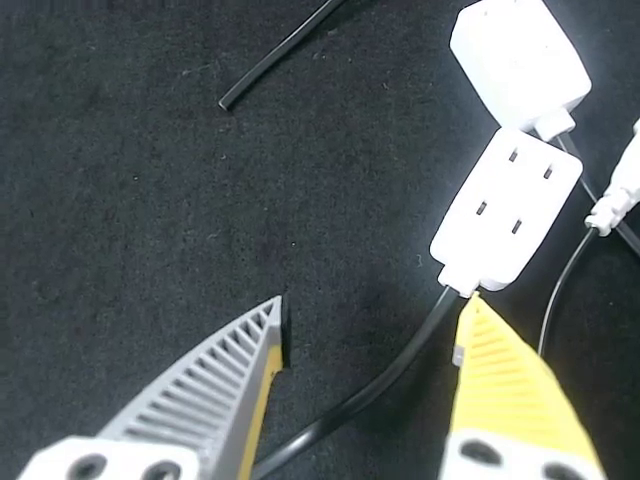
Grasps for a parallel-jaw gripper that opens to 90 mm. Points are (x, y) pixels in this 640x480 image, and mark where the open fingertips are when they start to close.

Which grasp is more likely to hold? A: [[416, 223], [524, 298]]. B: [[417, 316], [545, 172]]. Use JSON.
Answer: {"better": "A", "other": "slips"}

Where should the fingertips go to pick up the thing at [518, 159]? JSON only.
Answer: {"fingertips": [[410, 212], [548, 291]]}

